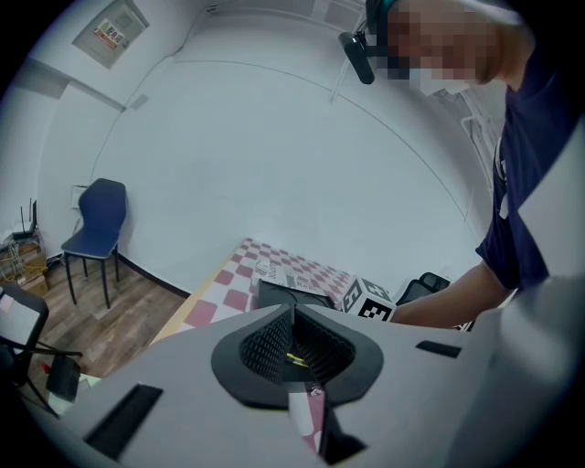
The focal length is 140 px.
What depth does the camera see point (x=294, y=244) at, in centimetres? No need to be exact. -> Around 104 cm.
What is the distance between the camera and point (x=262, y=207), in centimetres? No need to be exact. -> Around 96 cm.
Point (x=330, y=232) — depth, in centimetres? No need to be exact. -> Around 105 cm.
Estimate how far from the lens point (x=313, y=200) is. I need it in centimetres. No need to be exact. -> Around 99 cm.
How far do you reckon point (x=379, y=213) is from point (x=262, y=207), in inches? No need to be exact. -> Around 38 in.
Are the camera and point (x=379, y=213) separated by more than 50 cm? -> Yep.
